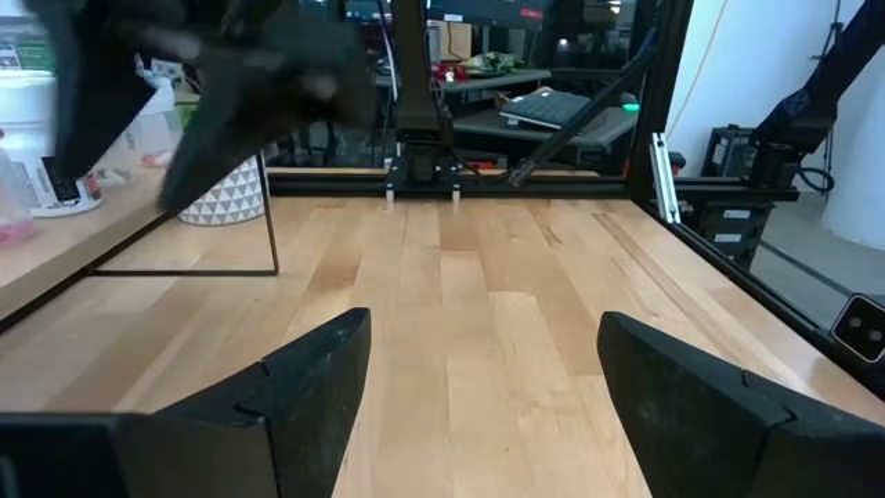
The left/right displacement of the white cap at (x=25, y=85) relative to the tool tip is ten inches to the left.
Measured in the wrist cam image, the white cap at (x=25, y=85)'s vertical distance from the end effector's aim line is two inches up.
